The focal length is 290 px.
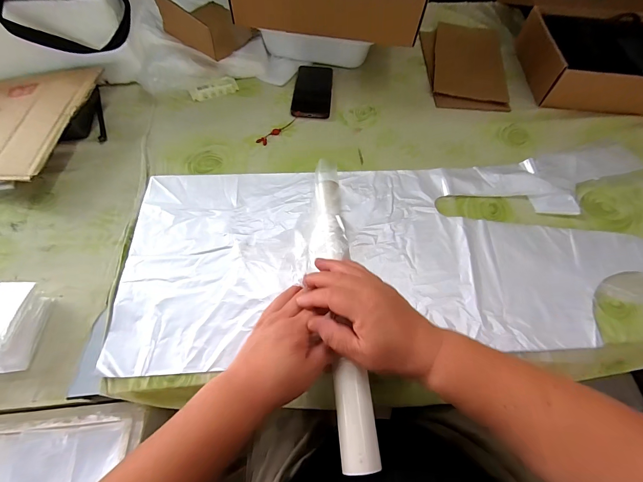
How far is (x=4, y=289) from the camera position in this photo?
14.08 inches

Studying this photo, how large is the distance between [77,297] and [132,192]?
0.176 m

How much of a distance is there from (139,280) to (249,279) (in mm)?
151

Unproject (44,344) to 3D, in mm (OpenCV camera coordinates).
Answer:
(-346, 129, 367)

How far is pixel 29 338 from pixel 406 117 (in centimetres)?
67.6

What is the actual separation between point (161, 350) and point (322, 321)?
214 mm

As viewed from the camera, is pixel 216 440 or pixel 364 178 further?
pixel 364 178

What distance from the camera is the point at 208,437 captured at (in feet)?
0.889

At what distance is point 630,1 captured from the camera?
0.760 meters

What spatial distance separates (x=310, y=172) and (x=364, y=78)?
301 mm

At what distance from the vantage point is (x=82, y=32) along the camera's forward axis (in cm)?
50.6

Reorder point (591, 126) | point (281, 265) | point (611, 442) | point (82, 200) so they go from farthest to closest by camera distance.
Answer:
point (591, 126)
point (82, 200)
point (281, 265)
point (611, 442)

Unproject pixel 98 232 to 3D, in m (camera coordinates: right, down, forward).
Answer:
(-0.336, -0.013, 0.443)

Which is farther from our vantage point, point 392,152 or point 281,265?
point 392,152

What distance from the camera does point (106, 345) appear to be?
0.364 metres

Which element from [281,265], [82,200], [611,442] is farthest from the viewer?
[82,200]

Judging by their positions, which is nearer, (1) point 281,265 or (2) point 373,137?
(1) point 281,265

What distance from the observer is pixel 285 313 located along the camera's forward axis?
0.335 meters

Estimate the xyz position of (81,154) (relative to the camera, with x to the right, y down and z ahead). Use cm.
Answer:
(-42.4, -15.3, 52.0)

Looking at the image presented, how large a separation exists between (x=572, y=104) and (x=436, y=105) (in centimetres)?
26.3

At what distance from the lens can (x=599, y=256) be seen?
44.4cm

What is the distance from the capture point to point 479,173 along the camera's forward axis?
51.1 centimetres

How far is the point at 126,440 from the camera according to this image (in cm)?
36.2
